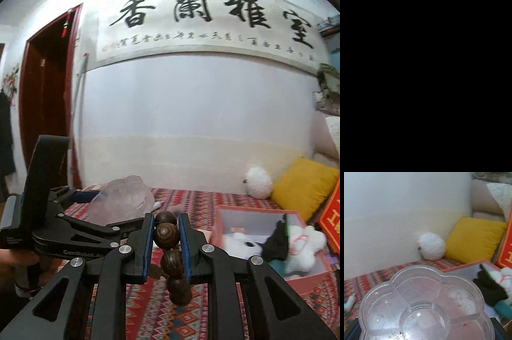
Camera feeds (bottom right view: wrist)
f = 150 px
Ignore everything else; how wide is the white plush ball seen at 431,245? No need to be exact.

The width of the white plush ball seen at 431,245 is 17 cm.

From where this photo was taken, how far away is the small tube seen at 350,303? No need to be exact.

Judging by eye, the small tube seen at 350,303 is 50 cm from the camera.

